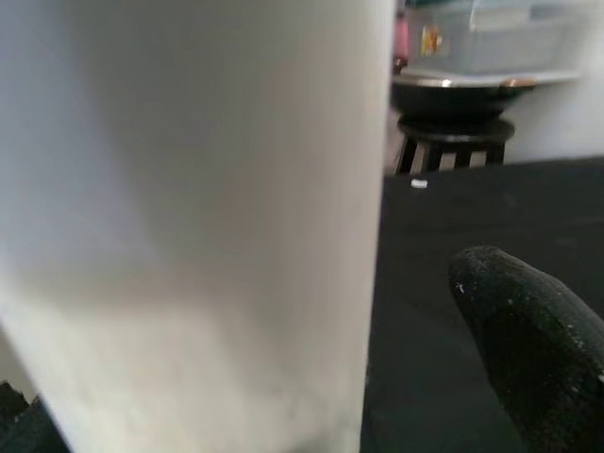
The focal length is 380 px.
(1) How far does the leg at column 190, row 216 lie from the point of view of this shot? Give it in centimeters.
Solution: 4.4 centimetres
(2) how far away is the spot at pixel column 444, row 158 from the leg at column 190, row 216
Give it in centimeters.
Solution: 87.6 centimetres
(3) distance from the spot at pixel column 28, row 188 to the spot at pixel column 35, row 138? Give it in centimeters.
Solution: 0.5 centimetres
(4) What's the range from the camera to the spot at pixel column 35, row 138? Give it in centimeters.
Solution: 3.6 centimetres
